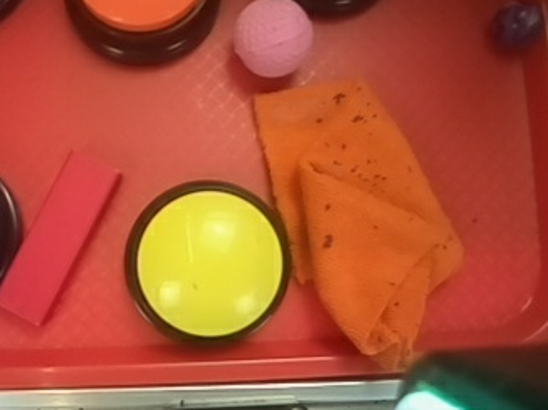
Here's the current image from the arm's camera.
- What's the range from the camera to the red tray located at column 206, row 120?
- 29.9 cm
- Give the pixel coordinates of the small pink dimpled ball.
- column 273, row 37
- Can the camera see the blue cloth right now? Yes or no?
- No
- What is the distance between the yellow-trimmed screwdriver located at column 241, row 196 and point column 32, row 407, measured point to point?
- No yellow-trimmed screwdriver in view, so I can't say.
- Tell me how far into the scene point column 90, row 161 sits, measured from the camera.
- 27.5 cm
